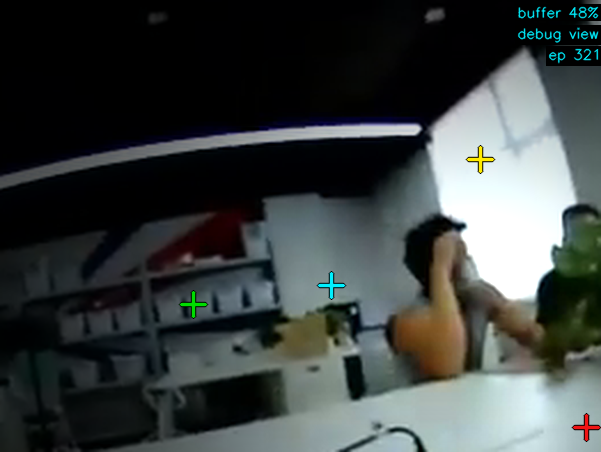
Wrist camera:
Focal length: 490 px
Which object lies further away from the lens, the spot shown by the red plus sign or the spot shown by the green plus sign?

The spot shown by the green plus sign.

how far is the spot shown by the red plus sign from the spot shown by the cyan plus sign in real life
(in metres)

~4.85 m.

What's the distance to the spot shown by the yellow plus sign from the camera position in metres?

~3.92 m.

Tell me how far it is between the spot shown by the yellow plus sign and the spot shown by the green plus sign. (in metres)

~3.23 m.

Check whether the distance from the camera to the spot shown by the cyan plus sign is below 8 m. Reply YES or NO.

YES.

